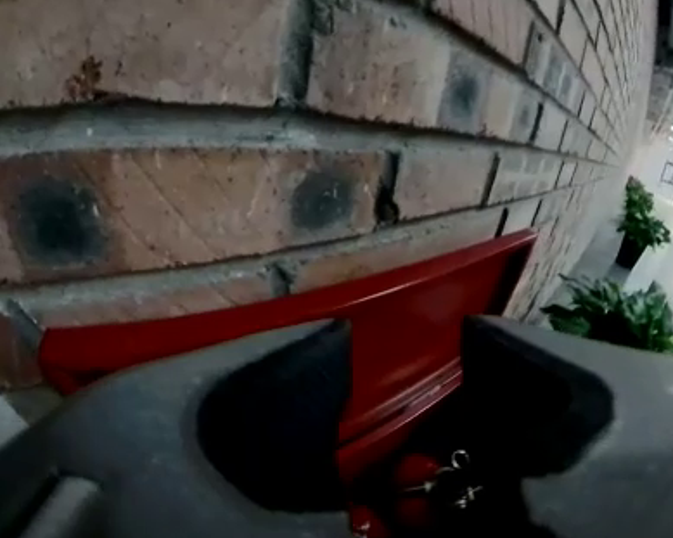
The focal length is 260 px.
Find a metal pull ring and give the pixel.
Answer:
[461,459]

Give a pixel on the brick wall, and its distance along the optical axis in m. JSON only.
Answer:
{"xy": [288, 18], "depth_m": 0.068}

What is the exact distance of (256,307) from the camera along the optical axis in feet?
0.458

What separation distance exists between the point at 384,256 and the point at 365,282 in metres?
0.022

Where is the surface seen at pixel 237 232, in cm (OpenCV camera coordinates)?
(-4.3, -1.4, 11.4)

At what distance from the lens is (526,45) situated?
0.118 metres

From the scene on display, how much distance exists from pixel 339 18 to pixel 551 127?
29.0 centimetres

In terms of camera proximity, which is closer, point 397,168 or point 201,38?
point 201,38

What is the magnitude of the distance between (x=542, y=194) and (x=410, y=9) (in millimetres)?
341

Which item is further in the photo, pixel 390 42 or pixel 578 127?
pixel 578 127

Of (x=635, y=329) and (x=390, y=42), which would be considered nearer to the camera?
(x=390, y=42)

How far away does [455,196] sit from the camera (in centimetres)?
17.8

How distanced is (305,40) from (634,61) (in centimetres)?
127.4

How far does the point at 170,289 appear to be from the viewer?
0.115 metres

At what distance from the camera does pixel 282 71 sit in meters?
0.081

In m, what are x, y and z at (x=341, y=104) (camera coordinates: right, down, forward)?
(-0.001, -0.069, 0.098)

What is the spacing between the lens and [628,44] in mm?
246

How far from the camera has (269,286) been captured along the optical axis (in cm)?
14.0

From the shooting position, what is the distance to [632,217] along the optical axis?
1340mm
